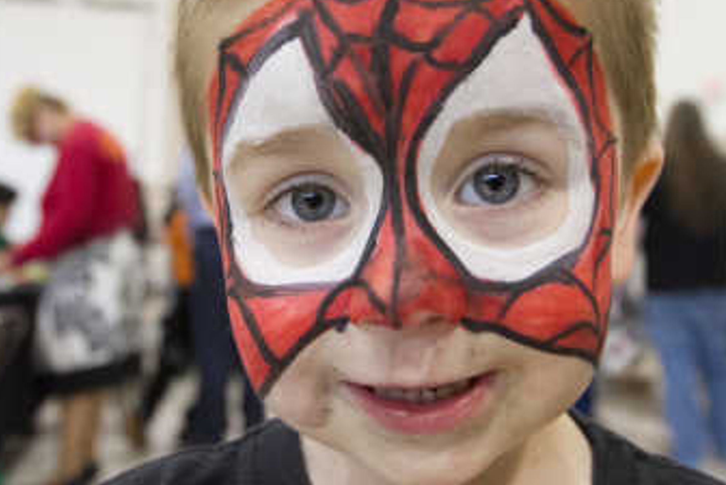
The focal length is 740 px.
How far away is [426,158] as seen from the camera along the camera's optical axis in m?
0.48

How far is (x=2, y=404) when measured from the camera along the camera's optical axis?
5.61 ft

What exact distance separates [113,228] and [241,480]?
5.55 ft

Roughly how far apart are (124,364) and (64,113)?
80 cm

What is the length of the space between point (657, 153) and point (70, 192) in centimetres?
179

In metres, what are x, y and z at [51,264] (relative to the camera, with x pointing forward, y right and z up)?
(2.16, -0.93, -0.07)

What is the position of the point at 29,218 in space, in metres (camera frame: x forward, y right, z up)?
(6.27, -2.90, 0.21)

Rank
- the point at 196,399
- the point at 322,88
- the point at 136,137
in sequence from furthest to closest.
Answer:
1. the point at 136,137
2. the point at 196,399
3. the point at 322,88

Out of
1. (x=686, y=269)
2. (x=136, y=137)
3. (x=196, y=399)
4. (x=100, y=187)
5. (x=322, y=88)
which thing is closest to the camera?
(x=322, y=88)

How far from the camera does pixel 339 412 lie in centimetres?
51

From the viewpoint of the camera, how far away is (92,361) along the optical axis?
2.15 m

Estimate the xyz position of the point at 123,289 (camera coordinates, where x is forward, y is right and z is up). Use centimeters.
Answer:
(222, -73, -14)

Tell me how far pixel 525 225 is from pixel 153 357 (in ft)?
10.8

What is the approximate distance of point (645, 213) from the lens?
249 centimetres

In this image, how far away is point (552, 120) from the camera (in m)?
0.49

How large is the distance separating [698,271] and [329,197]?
2279 millimetres

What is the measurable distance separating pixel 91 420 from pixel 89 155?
78 cm

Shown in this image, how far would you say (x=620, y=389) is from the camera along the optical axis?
4037mm

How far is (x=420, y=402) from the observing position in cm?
49

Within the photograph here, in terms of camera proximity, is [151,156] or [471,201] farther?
[151,156]

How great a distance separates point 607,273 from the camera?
523mm

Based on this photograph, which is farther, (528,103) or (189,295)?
(189,295)

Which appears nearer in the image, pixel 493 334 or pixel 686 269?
pixel 493 334
